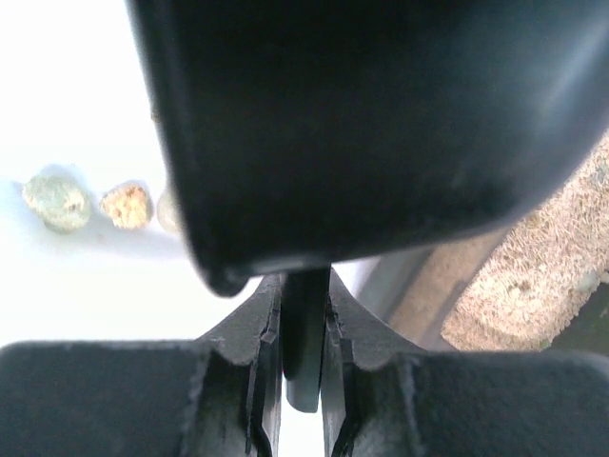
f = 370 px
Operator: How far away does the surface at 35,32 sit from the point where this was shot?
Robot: That's 19.7cm.
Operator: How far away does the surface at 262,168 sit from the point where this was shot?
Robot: That's 5.8cm.
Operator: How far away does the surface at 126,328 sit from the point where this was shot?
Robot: That's 25.6cm.
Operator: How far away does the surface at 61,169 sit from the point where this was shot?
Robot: That's 21.7cm.
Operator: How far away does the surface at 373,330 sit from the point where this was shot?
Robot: That's 8.9cm.
